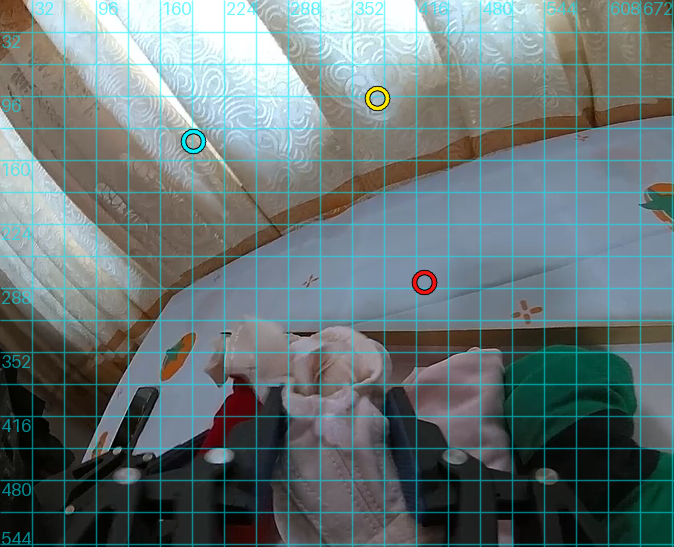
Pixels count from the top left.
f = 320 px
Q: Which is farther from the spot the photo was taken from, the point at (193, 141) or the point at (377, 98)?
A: point at (193, 141)
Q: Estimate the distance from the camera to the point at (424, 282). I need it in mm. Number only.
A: 250
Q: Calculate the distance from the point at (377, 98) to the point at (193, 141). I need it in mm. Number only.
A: 267
